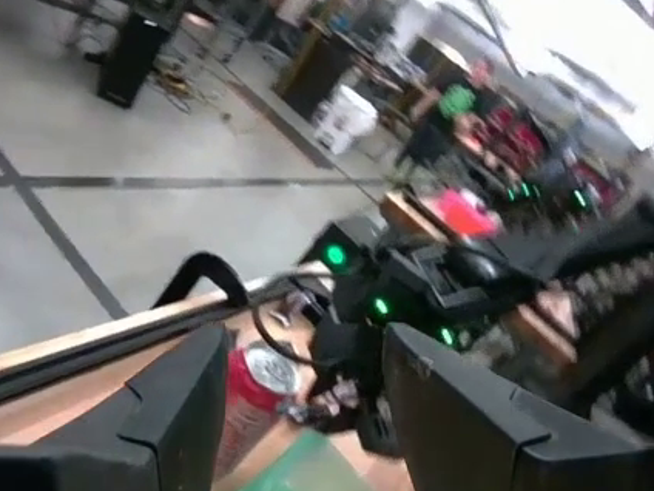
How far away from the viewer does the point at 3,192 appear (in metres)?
1.817

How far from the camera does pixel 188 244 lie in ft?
7.875

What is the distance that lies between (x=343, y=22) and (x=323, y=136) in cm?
123.4

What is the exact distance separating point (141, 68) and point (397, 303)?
314.9 centimetres

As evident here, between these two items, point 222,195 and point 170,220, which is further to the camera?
point 222,195

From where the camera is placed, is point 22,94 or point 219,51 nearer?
point 22,94

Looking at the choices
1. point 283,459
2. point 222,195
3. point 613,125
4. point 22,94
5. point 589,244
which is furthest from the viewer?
point 613,125

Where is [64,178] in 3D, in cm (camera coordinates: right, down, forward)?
(-119.7, -30.8, 214.9)

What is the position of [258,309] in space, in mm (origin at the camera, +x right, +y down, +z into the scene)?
(-96, 88, 679)

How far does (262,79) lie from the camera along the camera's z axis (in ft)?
19.782

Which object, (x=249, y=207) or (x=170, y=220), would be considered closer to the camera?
(x=170, y=220)

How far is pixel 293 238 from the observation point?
3294mm

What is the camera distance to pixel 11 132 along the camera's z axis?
2147mm

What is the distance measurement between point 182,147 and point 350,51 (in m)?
2.937

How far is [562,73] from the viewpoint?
4.916 metres

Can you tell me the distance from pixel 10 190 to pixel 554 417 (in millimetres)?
2200

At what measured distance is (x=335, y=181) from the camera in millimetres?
4987

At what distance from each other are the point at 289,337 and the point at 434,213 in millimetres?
1320

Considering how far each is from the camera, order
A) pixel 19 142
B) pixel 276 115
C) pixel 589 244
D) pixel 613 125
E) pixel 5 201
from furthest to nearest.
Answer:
pixel 276 115 → pixel 613 125 → pixel 19 142 → pixel 5 201 → pixel 589 244

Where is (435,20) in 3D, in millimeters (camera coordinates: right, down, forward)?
(1082, -2283, 5310)

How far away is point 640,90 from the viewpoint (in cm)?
466.4

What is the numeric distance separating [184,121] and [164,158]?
0.802 metres

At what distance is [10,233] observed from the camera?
1664 millimetres
